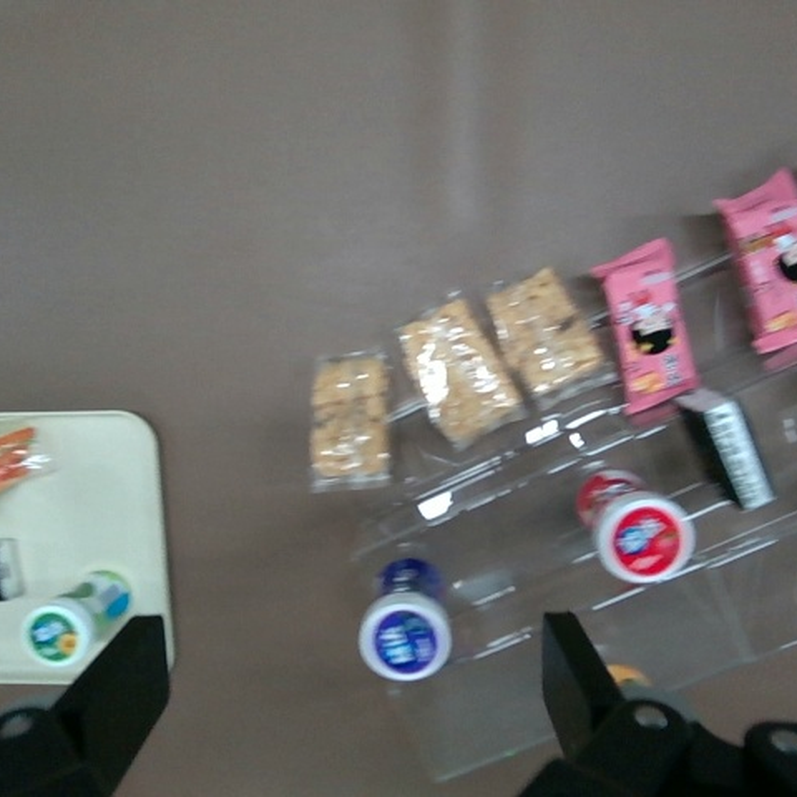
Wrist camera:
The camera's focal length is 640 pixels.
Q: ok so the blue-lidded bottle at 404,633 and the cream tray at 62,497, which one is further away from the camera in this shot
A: cream tray
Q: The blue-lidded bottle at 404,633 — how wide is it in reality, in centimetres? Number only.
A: 5
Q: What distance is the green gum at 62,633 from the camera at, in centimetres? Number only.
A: 52
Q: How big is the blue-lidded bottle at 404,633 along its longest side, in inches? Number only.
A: 3
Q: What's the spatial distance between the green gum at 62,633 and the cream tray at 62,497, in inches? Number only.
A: 5
